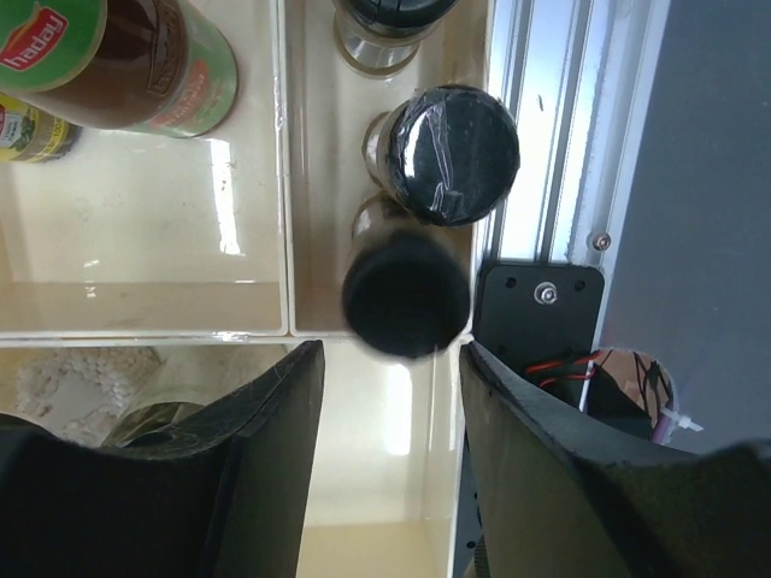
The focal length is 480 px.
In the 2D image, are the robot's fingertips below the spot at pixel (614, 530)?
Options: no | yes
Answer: no
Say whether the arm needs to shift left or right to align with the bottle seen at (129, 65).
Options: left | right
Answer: left
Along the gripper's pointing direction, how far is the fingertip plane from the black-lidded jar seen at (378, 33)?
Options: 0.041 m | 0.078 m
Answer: 0.078 m
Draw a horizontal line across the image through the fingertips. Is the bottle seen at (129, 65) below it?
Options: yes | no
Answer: no
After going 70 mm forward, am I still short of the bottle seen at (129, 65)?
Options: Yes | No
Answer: No
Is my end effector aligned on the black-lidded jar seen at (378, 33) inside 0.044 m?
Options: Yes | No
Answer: No
